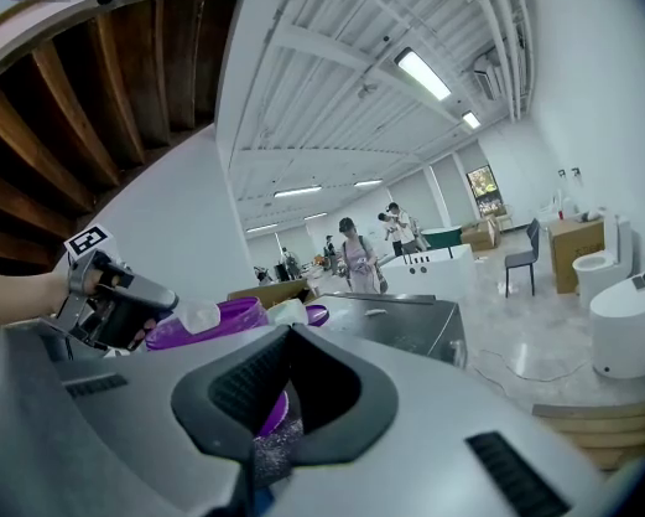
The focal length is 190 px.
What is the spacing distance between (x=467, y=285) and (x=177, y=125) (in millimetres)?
3907

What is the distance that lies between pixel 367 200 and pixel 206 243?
408.3cm

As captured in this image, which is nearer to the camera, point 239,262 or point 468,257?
point 239,262

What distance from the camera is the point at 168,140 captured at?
1021mm

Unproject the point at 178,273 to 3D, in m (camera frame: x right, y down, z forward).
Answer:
(-1.154, 0.153, 1.258)

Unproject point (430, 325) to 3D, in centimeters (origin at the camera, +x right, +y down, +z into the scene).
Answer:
(20.9, 13.2, 34.0)

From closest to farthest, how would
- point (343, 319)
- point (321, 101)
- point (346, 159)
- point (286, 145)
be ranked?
1. point (343, 319)
2. point (321, 101)
3. point (286, 145)
4. point (346, 159)

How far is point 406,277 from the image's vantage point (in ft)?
10.04

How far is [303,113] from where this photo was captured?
6.139 feet

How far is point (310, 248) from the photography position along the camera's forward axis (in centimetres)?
478.6

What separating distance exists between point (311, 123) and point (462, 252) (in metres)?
2.79

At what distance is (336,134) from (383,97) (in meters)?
0.92

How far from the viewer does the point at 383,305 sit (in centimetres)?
51.3

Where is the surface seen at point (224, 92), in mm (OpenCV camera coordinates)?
(-710, -1248, 955)

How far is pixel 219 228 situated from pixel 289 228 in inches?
118.83

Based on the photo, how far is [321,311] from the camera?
599 millimetres

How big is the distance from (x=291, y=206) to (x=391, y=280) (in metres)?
2.69

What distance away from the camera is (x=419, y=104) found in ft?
7.49

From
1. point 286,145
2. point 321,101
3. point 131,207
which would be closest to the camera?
point 131,207

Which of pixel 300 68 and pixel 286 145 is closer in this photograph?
pixel 300 68

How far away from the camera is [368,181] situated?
4.26 metres

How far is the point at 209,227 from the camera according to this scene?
1432mm

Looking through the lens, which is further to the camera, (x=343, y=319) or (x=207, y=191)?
(x=207, y=191)
